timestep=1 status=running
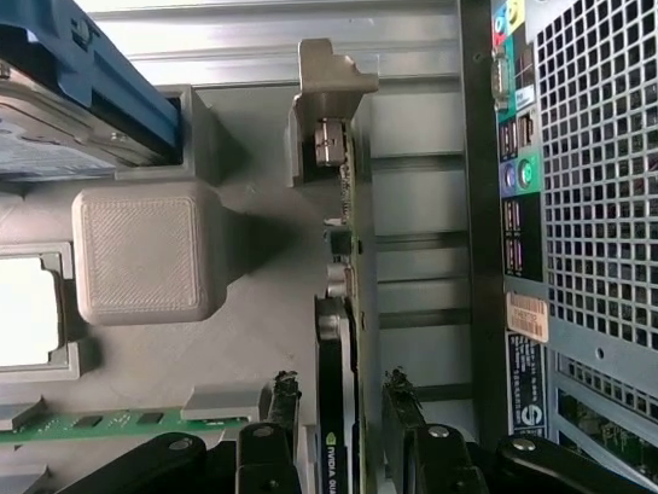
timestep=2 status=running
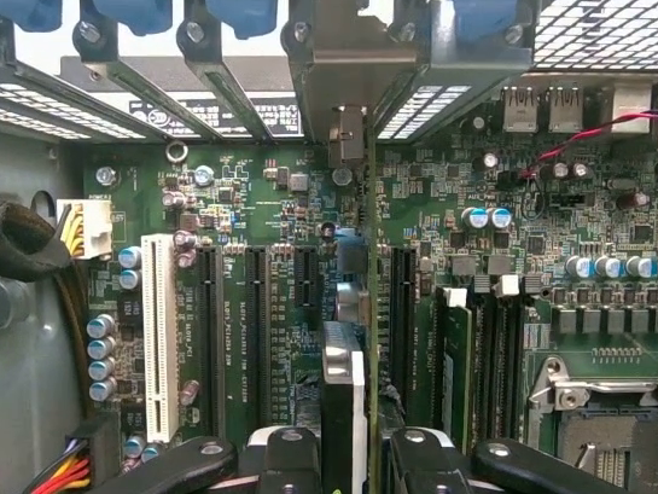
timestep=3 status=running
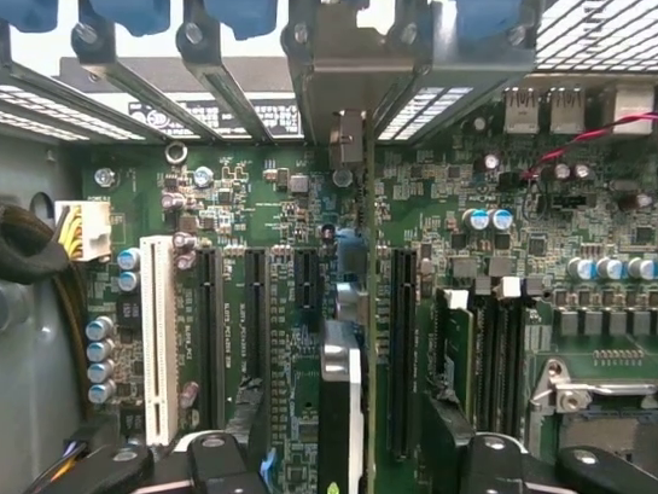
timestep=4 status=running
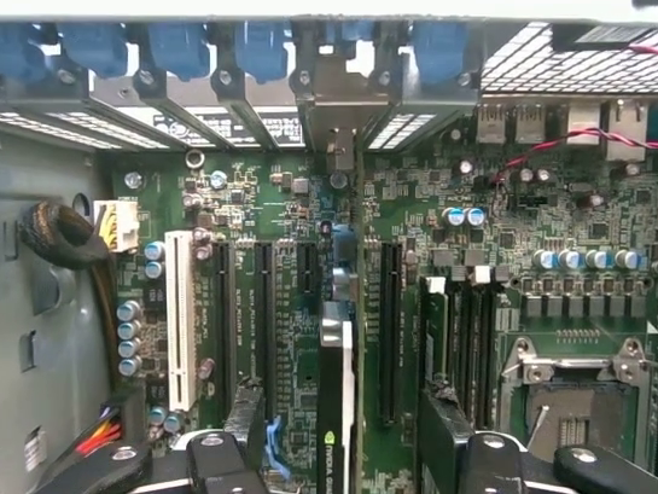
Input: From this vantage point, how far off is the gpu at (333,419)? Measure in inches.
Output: 6.6 in
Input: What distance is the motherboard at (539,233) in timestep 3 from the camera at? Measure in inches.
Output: 8.0 in
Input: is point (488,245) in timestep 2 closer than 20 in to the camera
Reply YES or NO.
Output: YES
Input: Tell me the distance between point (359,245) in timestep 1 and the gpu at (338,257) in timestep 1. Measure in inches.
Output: 0.5 in
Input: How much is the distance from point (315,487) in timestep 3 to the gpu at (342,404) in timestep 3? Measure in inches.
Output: 3.9 in
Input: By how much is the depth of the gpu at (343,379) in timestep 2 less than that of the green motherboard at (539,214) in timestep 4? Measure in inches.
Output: 4.5 in
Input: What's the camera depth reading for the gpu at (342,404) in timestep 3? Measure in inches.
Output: 5.3 in
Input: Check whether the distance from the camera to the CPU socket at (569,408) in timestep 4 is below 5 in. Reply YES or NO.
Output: NO
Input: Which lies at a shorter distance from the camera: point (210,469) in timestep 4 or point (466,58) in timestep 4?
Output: point (210,469) in timestep 4
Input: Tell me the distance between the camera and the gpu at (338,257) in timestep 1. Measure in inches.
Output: 6.6 in
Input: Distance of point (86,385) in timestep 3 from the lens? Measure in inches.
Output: 7.9 in
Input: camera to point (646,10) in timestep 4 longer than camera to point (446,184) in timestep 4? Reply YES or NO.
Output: NO
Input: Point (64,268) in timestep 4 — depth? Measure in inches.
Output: 7.0 in
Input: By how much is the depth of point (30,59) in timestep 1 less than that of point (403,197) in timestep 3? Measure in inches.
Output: 4.3 in
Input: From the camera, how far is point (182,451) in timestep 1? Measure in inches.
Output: 3.7 in
